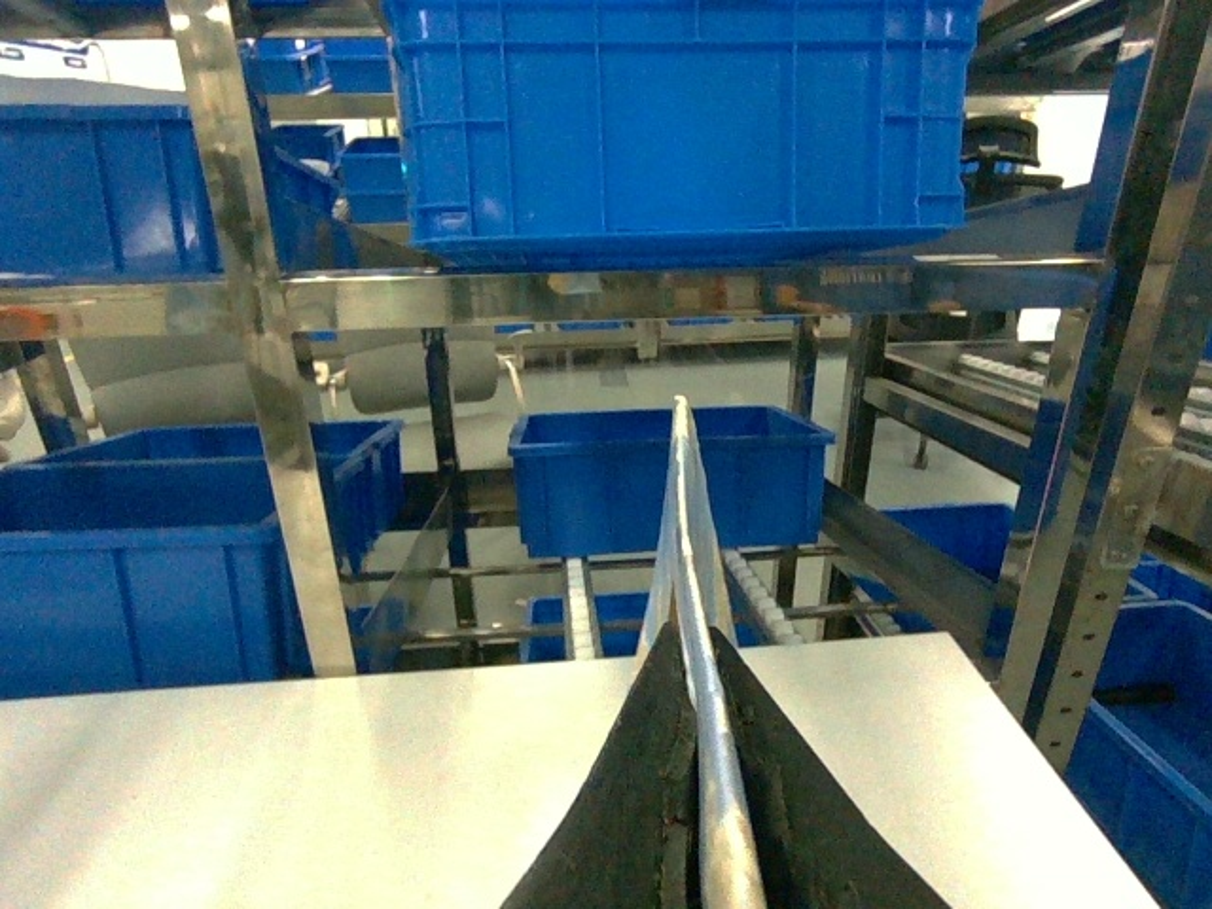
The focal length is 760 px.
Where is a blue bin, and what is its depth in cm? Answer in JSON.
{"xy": [588, 133], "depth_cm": 51.4}
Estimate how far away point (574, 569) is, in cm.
105.7
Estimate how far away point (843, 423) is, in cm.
134.2
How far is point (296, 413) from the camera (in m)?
0.567
